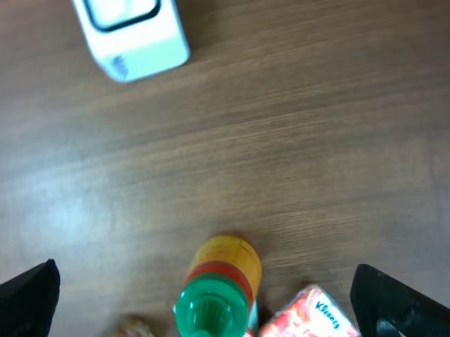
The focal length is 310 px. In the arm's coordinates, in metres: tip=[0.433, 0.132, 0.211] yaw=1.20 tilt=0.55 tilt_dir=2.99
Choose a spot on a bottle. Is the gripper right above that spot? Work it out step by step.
Bottle: pixel (219, 293)
Where the gripper would land: (234, 224)
Gap right in the picture: about -0.002 m
Gap up in the picture: about -0.025 m
Picture right, in the arm's axes = (cos(yaw), sin(yaw)) = (cos(1.20), sin(1.20)) = (0.362, 0.932)
Picture up, in the arm's axes = (-sin(yaw), cos(yaw)) = (-0.932, 0.362)
Move = gap right * picture right + gap up * picture up = -0.002 * (0.362, 0.932) + (-0.025) * (-0.932, 0.362) = (0.023, -0.011) m
New position = tip + move = (0.433, 0.132) + (0.023, -0.011) = (0.456, 0.121) m
Length of the move = sqrt(0.023^2 + (-0.011)^2) = 0.025 m
Lined up (within 0.02 m)? 0.025 >= 0.02, so no
